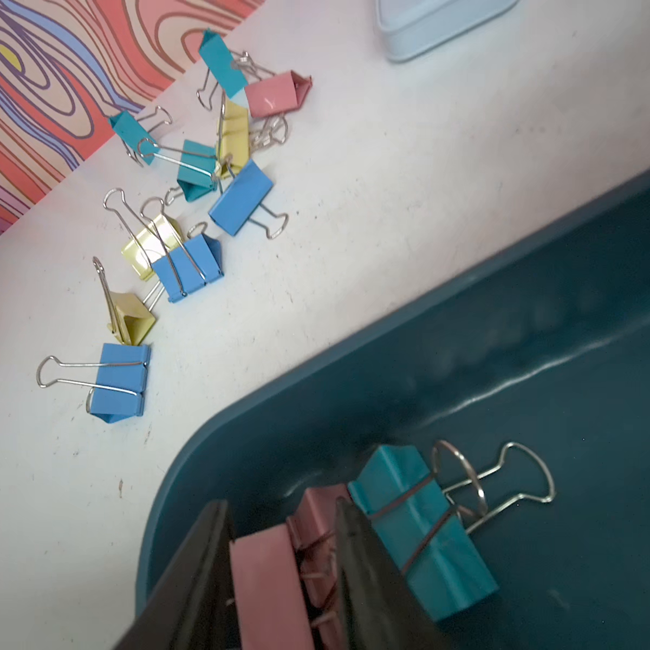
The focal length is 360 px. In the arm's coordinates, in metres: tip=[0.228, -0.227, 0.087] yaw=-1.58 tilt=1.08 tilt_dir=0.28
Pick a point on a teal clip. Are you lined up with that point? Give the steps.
Teal clip: pixel (421, 529)
Spot straight below the gripper: (367, 535)
Offset right in the picture: about 0.027 m
Offset up in the picture: about 0.000 m
Picture right, in the arm's axes = (cos(yaw), sin(yaw)) = (cos(-1.58), sin(-1.58)) = (-0.009, -1.000)
Picture up, in the arm's axes = (-sin(yaw), cos(yaw)) = (1.000, -0.009)
Move = offset right * picture right + offset up * picture up = 0.027 * (-0.009, -1.000) + 0.000 * (1.000, -0.009) = (0.000, -0.027) m
New position = tip + move = (0.228, -0.227) + (0.000, -0.027) = (0.228, -0.254) m
Length of the move = sqrt(0.000^2 + (-0.027)^2) = 0.027 m
Lined up (within 0.02 m)? 0.027 >= 0.02, so no
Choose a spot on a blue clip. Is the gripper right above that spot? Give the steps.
Blue clip: pixel (119, 378)
Spot straight below the gripper: (367, 535)
Offset right in the picture: about -0.166 m
Offset up in the picture: about 0.096 m
Picture right, in the arm's axes = (cos(yaw), sin(yaw)) = (cos(-1.58), sin(-1.58)) = (-0.009, -1.000)
Picture up, in the arm's axes = (-sin(yaw), cos(yaw)) = (1.000, -0.009)
Move = offset right * picture right + offset up * picture up = -0.166 * (-0.009, -1.000) + 0.096 * (1.000, -0.009) = (0.097, 0.165) m
New position = tip + move = (0.228, -0.227) + (0.097, 0.165) = (0.325, -0.062) m
Length of the move = sqrt(0.097^2 + 0.165^2) = 0.191 m
Lined up (within 0.02 m)? 0.191 >= 0.02, so no
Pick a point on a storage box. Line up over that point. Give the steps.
Storage box: pixel (488, 316)
Spot straight below the gripper: (367, 535)
Offset right in the picture: about 0.063 m
Offset up in the picture: about 0.057 m
Picture right, in the arm's axes = (cos(yaw), sin(yaw)) = (cos(-1.58), sin(-1.58)) = (-0.009, -1.000)
Picture up, in the arm's axes = (-sin(yaw), cos(yaw)) = (1.000, -0.009)
Move = offset right * picture right + offset up * picture up = 0.063 * (-0.009, -1.000) + 0.057 * (1.000, -0.009) = (0.056, -0.064) m
New position = tip + move = (0.228, -0.227) + (0.056, -0.064) = (0.284, -0.291) m
Length of the move = sqrt(0.056^2 + (-0.064)^2) = 0.085 m
Lined up before the move (within 0.02 m)? 0.085 >= 0.02, so no
